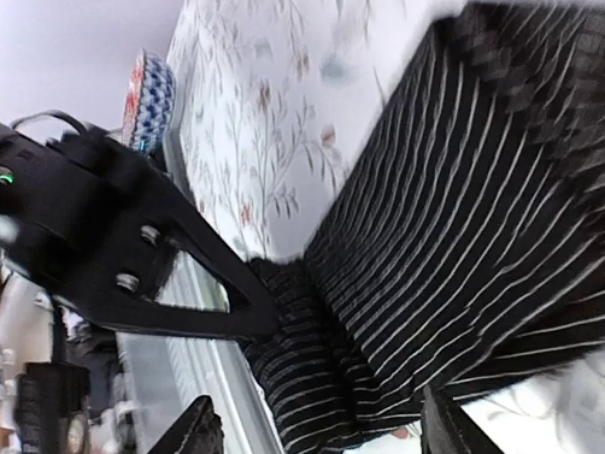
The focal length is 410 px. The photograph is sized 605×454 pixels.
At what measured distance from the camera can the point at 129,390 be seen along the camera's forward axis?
729 millimetres

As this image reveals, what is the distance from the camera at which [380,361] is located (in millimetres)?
142

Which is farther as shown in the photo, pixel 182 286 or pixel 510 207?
pixel 182 286

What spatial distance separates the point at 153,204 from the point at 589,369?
0.528ft

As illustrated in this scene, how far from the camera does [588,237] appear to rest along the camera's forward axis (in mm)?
82

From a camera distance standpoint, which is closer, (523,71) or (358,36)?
(523,71)

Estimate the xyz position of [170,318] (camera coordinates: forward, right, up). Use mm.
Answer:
(152, -51, -36)

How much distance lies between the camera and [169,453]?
6.9cm

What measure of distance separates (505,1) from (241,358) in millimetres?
290

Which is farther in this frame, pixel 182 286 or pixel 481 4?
pixel 182 286

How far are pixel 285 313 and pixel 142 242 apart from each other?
0.215 ft

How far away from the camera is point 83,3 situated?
485mm

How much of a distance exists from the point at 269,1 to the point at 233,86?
7.3 centimetres

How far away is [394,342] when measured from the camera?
0.450 feet

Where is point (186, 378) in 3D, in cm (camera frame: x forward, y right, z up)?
(36.9, -11.2, -14.7)

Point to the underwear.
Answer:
(506,206)

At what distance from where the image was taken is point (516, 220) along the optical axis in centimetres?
10.0

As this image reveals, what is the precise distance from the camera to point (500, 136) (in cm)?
10.3
